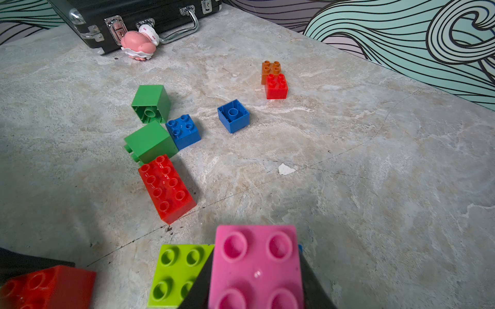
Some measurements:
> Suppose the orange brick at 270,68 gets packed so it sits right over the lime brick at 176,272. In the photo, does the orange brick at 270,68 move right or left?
left
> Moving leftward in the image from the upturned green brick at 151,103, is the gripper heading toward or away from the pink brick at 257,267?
away from
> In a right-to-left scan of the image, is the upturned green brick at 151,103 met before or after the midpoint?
after
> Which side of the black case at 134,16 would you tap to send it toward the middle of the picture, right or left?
left
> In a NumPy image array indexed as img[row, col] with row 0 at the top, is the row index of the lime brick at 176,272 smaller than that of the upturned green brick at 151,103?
no
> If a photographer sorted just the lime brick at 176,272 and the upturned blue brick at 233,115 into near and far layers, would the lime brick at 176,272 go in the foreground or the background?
the foreground
